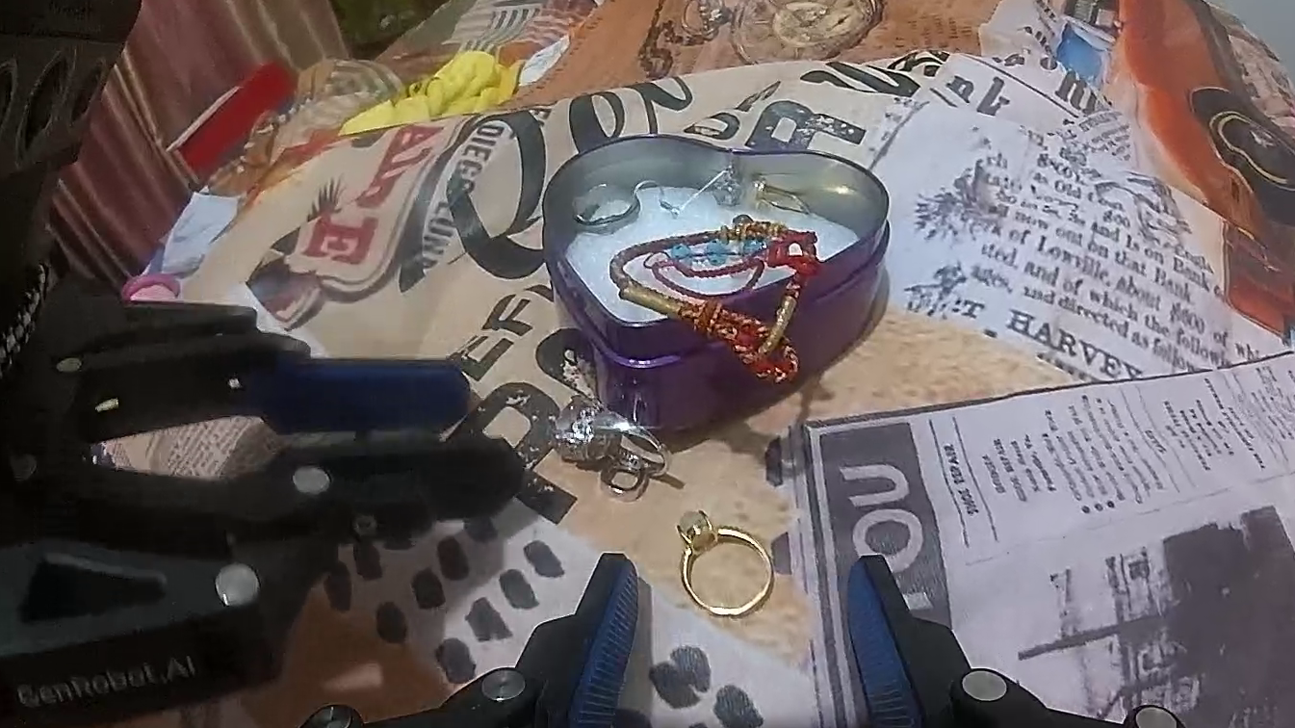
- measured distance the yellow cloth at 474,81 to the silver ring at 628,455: 54.2 centimeters
